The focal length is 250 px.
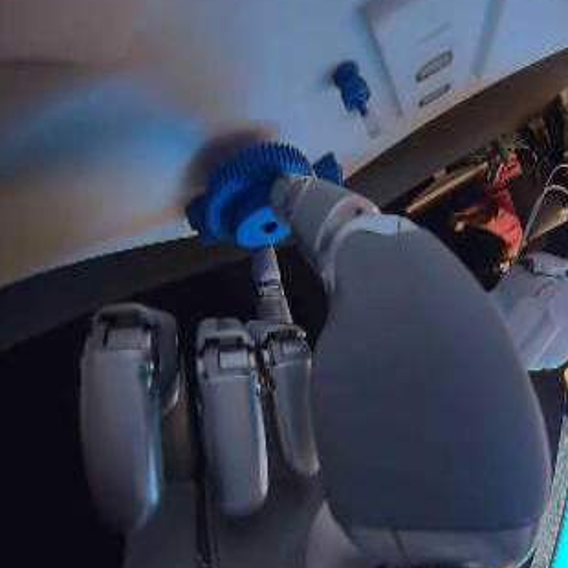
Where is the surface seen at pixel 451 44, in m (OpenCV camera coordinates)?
(0.086, -0.108, 0.092)

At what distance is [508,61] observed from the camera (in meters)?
0.113

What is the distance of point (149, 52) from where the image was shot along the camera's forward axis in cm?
5.8

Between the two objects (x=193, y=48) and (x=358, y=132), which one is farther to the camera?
(x=358, y=132)

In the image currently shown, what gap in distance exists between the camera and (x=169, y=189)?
0.419 feet

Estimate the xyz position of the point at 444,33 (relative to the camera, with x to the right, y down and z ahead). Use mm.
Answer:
(74, -103, 83)

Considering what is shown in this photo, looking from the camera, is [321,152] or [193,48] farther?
[321,152]

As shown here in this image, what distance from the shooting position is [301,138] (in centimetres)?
14.9

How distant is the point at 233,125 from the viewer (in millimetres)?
110

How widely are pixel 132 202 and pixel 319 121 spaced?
112mm

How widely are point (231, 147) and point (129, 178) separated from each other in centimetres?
5.3

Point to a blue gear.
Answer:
[250, 193]

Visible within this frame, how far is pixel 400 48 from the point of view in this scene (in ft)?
0.295

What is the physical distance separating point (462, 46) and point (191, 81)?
14.5 cm

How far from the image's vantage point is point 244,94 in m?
0.095

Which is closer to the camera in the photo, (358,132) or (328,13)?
(328,13)

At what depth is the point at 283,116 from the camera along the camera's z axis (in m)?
0.120

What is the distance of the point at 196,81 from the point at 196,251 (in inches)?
8.15
